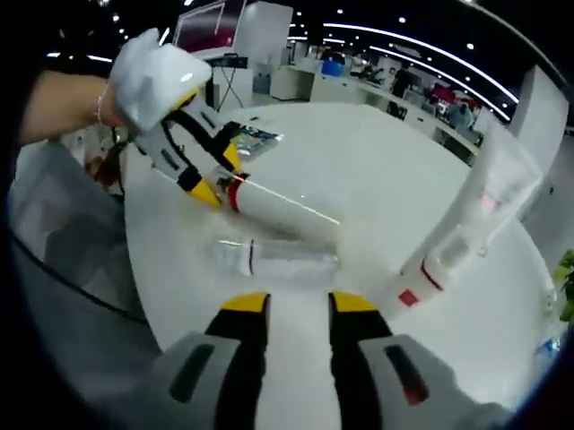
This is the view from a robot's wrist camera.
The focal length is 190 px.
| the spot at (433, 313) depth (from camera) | 15 cm. |
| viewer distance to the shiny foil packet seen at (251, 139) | 36 cm. |
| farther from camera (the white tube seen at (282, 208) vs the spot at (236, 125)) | The spot at (236, 125). |
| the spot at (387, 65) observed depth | 339 cm. |
